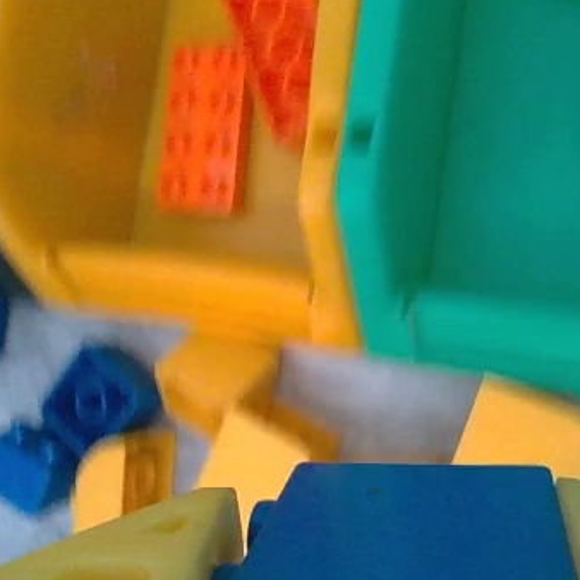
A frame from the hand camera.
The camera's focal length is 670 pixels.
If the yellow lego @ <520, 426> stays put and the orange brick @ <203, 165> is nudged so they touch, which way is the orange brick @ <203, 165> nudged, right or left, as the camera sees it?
right

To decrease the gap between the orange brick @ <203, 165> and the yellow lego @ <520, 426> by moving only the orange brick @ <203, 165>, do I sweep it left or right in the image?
right

